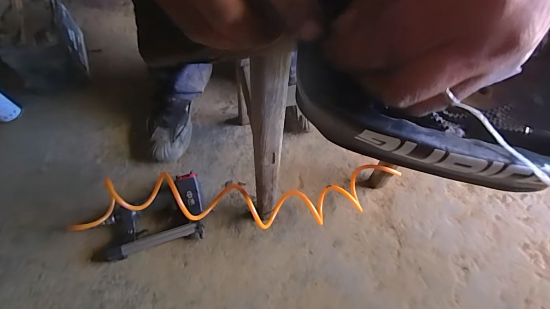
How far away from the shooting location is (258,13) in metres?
0.181

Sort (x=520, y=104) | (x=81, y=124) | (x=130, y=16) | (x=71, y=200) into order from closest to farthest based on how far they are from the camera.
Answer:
(x=520, y=104)
(x=71, y=200)
(x=81, y=124)
(x=130, y=16)

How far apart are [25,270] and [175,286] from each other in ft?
1.047

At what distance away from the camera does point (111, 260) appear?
0.648 meters

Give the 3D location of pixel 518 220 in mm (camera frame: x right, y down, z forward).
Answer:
(567, 154, 734)

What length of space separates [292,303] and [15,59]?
2.649 ft

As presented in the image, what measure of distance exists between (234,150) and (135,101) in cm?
28.3

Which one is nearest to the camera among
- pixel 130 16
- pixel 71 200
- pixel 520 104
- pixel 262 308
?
pixel 520 104

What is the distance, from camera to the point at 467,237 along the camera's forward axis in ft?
2.327

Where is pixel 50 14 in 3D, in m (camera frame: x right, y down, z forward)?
(-0.517, -0.323, 0.718)

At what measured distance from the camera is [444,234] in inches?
27.94

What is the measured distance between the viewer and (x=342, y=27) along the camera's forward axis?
0.173m

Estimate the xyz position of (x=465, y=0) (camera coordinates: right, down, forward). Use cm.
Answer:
(7.8, -6.3, 12.8)

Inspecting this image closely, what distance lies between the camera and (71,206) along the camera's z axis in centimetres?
69.9

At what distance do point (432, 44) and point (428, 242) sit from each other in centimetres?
66.5

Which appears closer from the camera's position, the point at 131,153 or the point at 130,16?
the point at 131,153

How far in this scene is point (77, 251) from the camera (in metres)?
0.656

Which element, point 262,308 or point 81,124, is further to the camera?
point 81,124

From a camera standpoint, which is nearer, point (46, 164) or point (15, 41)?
point (15, 41)

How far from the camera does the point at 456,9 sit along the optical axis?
5.14 inches

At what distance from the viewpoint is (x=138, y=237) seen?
661mm

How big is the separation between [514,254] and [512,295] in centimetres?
8.9

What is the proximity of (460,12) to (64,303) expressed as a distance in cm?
78.6
